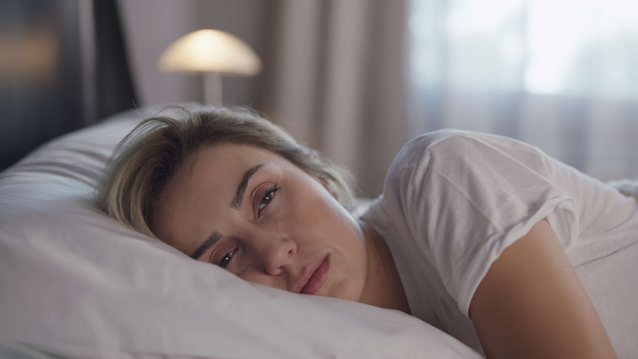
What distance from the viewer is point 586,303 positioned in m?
0.58

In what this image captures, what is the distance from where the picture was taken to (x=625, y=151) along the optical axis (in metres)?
2.40

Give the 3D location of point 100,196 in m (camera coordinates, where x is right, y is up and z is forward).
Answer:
(-0.41, -0.03, 0.80)

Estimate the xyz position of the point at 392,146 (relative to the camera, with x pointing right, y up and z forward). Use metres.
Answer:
(0.46, 0.20, 2.62)

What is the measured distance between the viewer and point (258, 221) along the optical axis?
0.76m

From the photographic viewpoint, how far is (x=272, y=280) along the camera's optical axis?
0.73 metres

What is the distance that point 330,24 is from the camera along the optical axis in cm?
261

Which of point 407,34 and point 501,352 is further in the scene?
point 407,34

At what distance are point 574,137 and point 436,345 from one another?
7.63ft

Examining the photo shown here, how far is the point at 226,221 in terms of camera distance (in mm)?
738

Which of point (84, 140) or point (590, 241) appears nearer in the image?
point (590, 241)

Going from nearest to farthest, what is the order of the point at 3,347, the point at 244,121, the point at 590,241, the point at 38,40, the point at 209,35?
the point at 3,347, the point at 590,241, the point at 244,121, the point at 38,40, the point at 209,35

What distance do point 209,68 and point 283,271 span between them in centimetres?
164

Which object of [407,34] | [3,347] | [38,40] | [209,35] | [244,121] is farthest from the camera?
[407,34]

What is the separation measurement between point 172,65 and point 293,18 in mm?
885

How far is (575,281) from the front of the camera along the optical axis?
23.5 inches

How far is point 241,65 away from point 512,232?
186 cm

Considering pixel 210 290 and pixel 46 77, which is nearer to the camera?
pixel 210 290

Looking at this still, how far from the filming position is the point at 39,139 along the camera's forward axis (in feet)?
4.18

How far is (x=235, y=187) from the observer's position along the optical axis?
763 millimetres

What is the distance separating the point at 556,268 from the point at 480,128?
6.75 ft

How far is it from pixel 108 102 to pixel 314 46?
1264 mm

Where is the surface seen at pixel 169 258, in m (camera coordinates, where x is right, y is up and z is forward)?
(-0.22, -0.11, 0.61)
